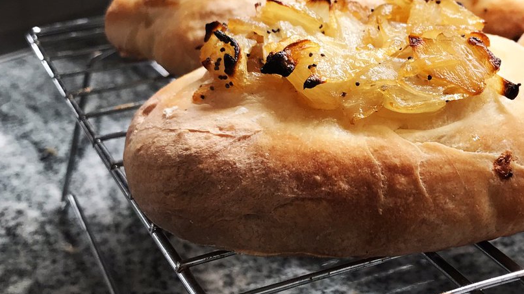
Operator: From the camera, how far is the baked bread roll located at (361, 136) (centimeters)? Format: JSON
Robot: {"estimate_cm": 28.0}
Operator: Judging by depth only, is the spot at pixel (501, 195) nearer to the viewer than the metal rack leg located at (74, 150)? Format: JSON
Robot: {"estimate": true}
Operator: Where along the depth axis is the spot at pixel (402, 231), counting from the camera (centimeters)? Format: JSON
Robot: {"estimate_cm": 27.6}
Operator: How far into the scene is the spot at pixel (215, 60), counting from the camera (centimeters)? Format: JSON
Robot: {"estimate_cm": 29.2}
Operator: does the camera sit more than 14 cm from the spot at pixel (278, 178)
Format: JSON
Robot: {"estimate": true}
